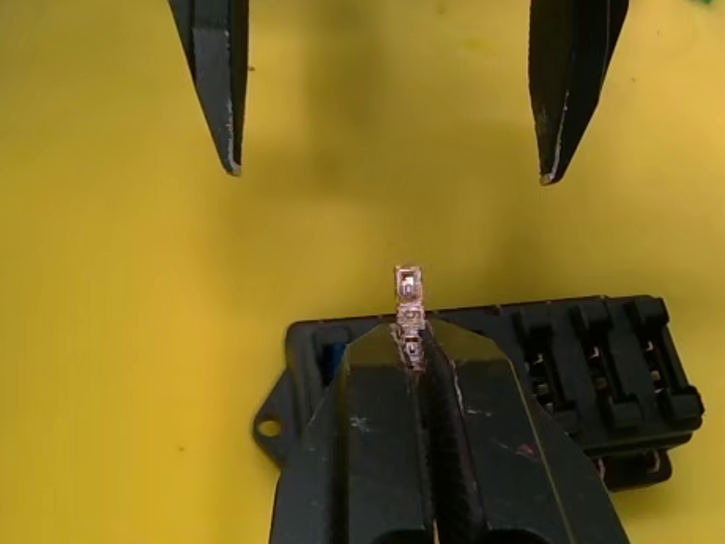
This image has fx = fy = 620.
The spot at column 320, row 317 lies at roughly 16.4cm from the camera.
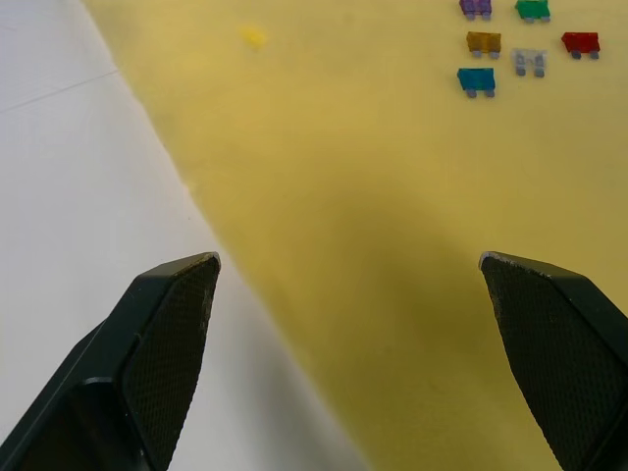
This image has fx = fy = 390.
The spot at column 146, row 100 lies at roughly 21.9cm from the camera.
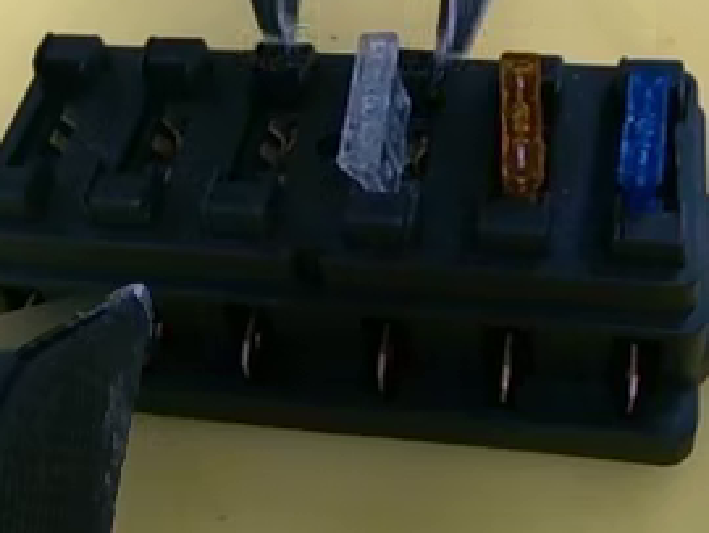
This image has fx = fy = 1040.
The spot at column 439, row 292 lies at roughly 12.4cm from the camera.
